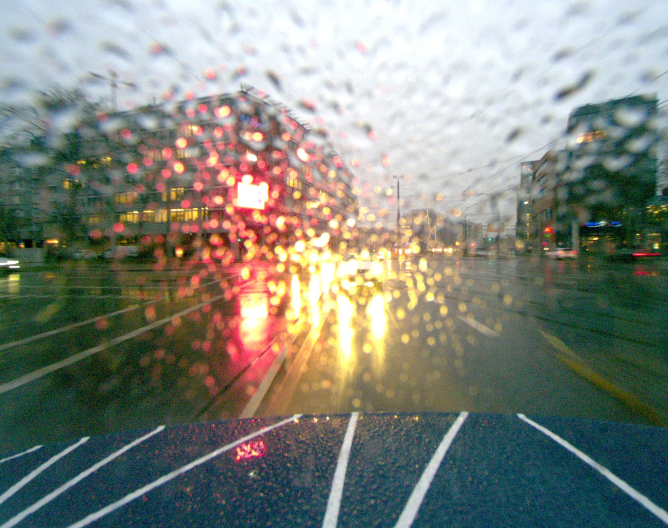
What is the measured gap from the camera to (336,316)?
785 centimetres

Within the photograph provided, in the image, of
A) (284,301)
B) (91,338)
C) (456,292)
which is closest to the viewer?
(91,338)

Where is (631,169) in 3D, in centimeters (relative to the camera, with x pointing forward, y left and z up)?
(3899, -3868, 1222)

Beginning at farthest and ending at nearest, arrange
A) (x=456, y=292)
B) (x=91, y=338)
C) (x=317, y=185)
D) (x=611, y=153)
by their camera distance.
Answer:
(x=317, y=185), (x=611, y=153), (x=456, y=292), (x=91, y=338)

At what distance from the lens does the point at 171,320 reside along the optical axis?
326 inches

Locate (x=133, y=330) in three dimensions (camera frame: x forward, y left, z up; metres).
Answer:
(7.40, 4.31, -1.43)

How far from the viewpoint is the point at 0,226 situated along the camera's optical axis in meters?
68.2

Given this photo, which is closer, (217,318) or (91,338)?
(91,338)

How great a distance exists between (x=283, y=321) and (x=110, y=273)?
727 inches

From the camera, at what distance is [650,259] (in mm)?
27097

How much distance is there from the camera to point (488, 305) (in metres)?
8.58

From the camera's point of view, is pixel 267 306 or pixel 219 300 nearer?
pixel 267 306

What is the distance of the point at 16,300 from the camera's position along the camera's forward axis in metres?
11.9

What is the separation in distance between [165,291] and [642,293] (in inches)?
684

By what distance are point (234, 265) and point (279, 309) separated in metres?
22.1

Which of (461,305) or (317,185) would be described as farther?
(317,185)

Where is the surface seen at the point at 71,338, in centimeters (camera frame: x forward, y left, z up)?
(694, 524, -148)

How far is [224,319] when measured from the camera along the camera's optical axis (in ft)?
26.7

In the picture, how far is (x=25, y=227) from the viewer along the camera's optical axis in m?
66.0

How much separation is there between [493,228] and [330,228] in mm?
39259

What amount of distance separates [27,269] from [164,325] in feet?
75.0

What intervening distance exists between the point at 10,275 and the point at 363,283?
22.6 meters

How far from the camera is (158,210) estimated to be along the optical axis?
53.9 metres
